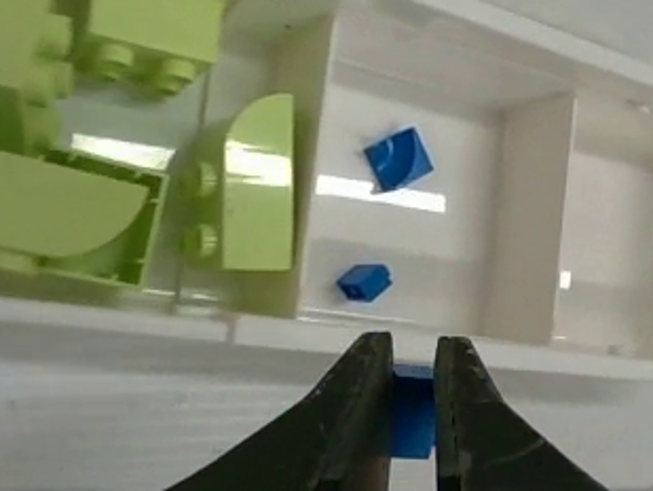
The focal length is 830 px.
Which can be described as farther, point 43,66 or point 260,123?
point 260,123

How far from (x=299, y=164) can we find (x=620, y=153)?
14.8 cm

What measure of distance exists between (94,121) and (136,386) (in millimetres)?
75

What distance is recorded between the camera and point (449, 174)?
11.20 inches

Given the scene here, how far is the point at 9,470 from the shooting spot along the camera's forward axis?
23.3 centimetres

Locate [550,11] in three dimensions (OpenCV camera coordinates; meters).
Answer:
(0.086, -0.090, 0.312)

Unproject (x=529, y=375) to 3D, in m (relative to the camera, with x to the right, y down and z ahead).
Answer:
(0.076, 0.049, 0.301)

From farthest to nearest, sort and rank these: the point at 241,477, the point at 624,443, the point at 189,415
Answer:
1. the point at 624,443
2. the point at 189,415
3. the point at 241,477

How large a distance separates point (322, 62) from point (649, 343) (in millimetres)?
185

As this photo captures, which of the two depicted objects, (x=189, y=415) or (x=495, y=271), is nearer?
(x=189, y=415)

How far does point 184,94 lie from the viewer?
0.25 meters

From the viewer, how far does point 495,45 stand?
236 millimetres

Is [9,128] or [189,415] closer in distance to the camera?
[9,128]

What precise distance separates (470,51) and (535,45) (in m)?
0.02

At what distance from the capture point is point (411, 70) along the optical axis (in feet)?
0.86

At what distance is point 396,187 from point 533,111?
56 mm

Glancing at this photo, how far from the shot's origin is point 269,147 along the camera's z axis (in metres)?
0.23

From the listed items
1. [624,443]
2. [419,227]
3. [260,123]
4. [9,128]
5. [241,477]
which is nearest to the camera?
[241,477]

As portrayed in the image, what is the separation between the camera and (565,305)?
30.4 cm

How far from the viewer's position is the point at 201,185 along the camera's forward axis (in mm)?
221

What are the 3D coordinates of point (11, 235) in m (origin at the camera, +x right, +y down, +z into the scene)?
(-0.064, -0.002, 0.181)

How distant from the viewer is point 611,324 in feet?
1.03

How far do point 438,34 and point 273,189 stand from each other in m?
0.07
